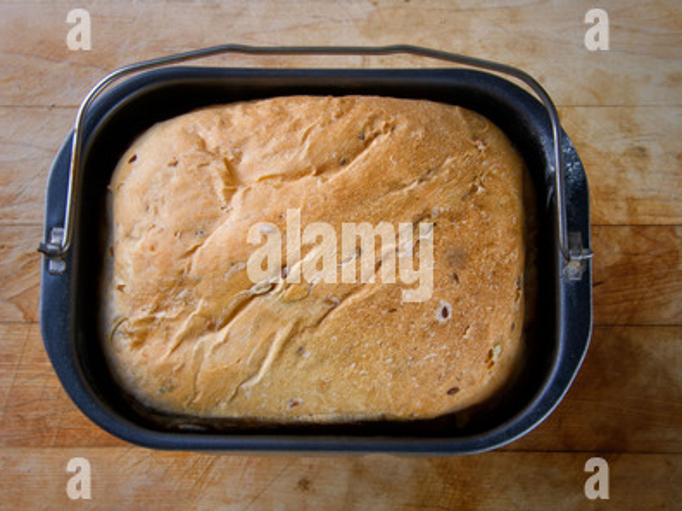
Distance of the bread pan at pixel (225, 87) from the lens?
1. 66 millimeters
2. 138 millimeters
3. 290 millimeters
3
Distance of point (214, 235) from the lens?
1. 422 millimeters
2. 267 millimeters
2
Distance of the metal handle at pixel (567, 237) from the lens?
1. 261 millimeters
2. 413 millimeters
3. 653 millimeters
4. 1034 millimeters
1
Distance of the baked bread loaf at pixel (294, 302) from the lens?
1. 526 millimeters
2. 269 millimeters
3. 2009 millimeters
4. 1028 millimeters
2
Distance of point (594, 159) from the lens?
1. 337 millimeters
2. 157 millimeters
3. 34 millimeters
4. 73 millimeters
1
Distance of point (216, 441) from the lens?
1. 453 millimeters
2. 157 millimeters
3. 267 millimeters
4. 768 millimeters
3
